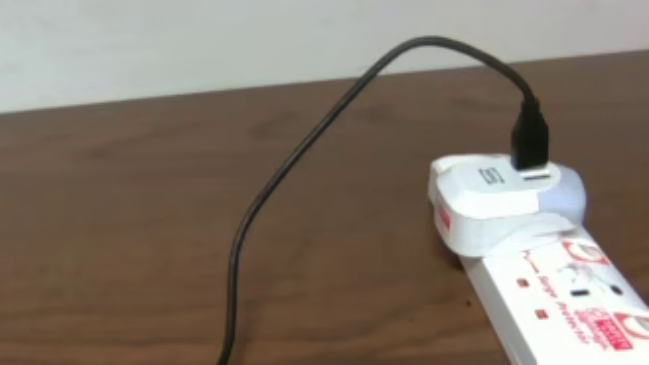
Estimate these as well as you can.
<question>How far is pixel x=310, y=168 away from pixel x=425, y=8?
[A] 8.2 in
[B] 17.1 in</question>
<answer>[A]</answer>
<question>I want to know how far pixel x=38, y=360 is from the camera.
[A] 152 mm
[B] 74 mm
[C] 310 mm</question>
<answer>[C]</answer>
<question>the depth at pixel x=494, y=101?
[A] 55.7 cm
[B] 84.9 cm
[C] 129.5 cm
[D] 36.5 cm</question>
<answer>[A]</answer>
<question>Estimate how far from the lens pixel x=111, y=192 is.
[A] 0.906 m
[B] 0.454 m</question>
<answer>[B]</answer>
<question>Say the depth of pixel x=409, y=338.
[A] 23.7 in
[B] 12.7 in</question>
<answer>[B]</answer>
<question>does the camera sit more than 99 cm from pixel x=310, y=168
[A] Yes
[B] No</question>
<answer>[B]</answer>
